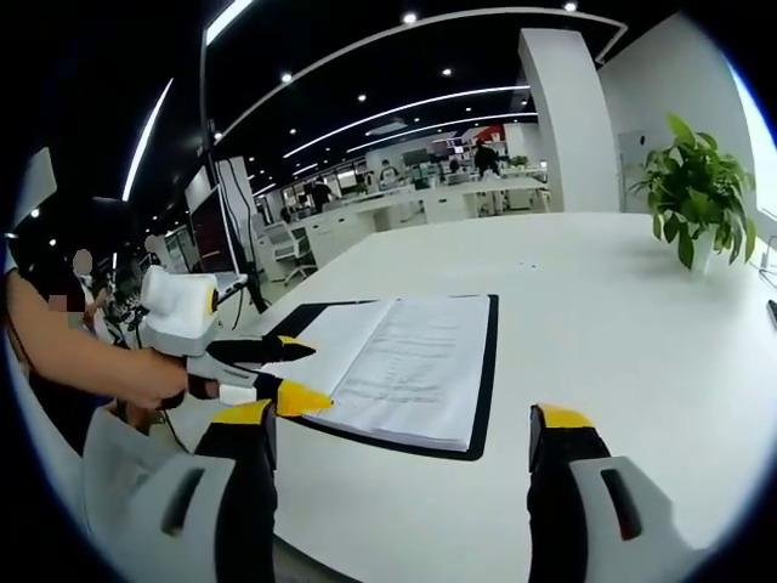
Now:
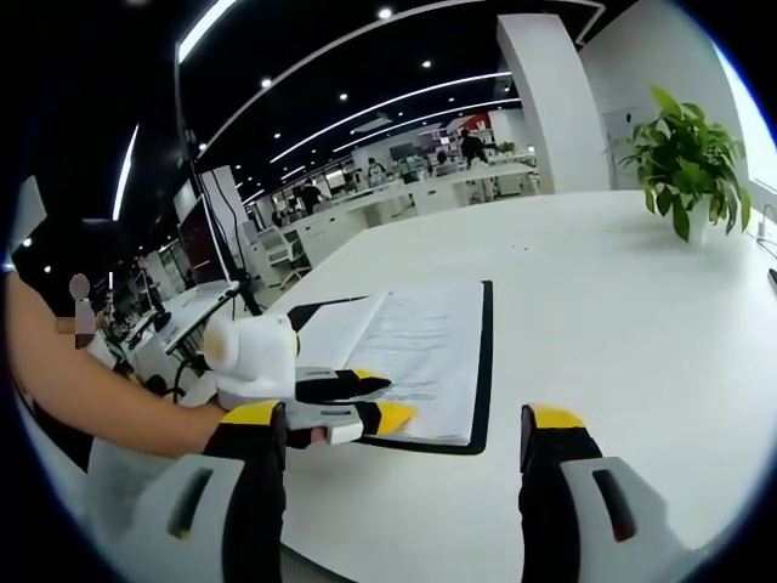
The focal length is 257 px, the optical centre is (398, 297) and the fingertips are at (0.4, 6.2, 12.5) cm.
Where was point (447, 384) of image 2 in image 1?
[450, 390]
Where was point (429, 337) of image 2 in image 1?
[435, 344]
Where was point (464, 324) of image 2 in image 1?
[469, 335]
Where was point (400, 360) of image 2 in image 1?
[405, 364]
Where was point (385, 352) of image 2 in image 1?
[391, 356]
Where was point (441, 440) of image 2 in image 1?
[441, 444]
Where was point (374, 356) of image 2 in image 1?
[380, 359]
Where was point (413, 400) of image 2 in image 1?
[415, 402]
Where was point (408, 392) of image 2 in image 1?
[411, 396]
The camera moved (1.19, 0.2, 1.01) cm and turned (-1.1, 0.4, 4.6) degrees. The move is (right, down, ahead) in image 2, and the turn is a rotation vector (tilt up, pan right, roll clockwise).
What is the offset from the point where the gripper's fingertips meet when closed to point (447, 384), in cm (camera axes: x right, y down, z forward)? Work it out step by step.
In image 1: (450, 390)
Lens distortion: small
Corrected for the turn = (450, 390) rotated by (1.1, -0.4, -4.6) degrees = (455, 380)
Shift in x = 455 - 447 = 8 px, too small to triangulate
Depth ~ 26.4 cm
Right of the camera ~ 5.3 cm
Down from the camera ~ 9.4 cm
Offset = (right, down, depth) - fingertips = (5.3, 9.4, 26.4) - (0.4, 6.2, 12.5) = (4.9, 3.2, 13.9) cm
Would the fingertips close on that exact spot? no
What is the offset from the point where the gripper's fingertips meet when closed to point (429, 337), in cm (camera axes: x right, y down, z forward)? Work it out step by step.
In image 1: (435, 344)
Lens distortion: small
Corrected for the turn = (435, 344) rotated by (1.1, -0.4, -4.6) degrees = (436, 336)
Shift in x = 436 - 429 = 7 px, too small to triangulate
Depth ~ 35.4 cm
Right of the camera = (x - centre x) * depth / focal length = (429 - 398) * 35.4 / 257 = 4.3 cm
Down from the camera = (y - centre y) * depth / focal length = (337 - 297) * 35.4 / 257 = 5.5 cm
Offset = (right, down, depth) - fingertips = (4.3, 5.5, 35.4) - (0.4, 6.2, 12.5) = (3.9, -0.7, 22.9) cm
Would the fingertips close on that exact spot? no
